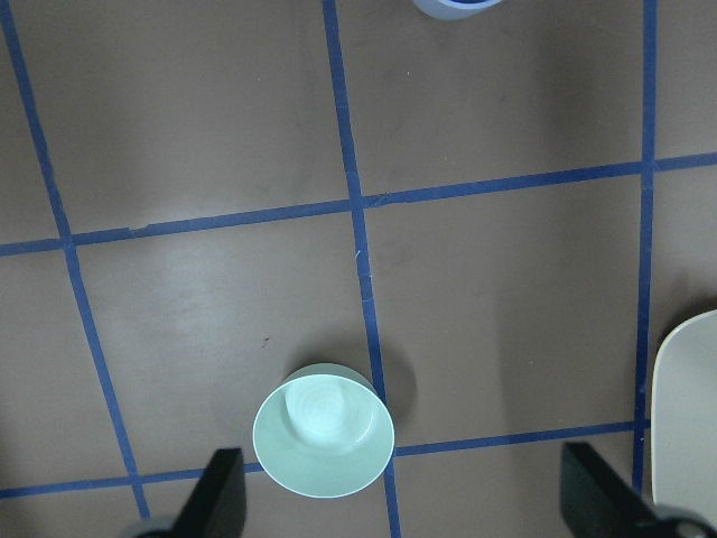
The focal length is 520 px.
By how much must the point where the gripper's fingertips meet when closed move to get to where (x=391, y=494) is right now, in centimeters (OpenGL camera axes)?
(1.8, -16.2, -34.8)

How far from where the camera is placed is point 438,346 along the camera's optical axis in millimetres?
465

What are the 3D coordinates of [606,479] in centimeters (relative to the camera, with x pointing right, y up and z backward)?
(5.8, -5.0, -12.3)

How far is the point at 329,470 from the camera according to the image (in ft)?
1.562

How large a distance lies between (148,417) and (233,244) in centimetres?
18.9

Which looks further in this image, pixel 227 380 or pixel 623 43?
pixel 227 380

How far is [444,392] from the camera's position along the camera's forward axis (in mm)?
477

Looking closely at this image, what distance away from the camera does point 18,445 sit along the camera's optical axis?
495 mm

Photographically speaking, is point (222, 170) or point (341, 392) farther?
point (341, 392)

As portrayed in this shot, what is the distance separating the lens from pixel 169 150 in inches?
16.45

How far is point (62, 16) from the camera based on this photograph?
0.390 m

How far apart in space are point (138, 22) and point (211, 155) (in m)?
0.109

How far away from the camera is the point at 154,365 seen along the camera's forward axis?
471 mm

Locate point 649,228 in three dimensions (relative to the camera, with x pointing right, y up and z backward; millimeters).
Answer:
(240, 34, -434)

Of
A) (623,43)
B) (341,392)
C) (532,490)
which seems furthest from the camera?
(532,490)

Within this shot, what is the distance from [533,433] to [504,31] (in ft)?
1.150

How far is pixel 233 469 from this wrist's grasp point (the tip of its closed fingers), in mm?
52

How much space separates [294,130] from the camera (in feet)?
1.354

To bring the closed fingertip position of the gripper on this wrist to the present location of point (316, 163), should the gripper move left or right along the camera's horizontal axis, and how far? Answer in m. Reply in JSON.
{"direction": "left", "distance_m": 0.048}

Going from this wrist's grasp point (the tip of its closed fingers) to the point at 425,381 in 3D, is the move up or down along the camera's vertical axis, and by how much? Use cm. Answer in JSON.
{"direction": "down", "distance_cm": 4.5}

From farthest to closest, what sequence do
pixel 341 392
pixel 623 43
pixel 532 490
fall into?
pixel 532 490, pixel 341 392, pixel 623 43

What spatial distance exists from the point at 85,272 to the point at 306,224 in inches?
7.68

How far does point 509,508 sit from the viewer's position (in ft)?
1.680

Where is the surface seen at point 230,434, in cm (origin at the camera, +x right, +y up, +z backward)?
(-12.3, -15.5, -49.0)

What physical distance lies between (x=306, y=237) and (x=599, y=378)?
0.294 m

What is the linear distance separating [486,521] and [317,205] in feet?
1.161

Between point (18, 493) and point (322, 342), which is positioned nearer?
point (322, 342)
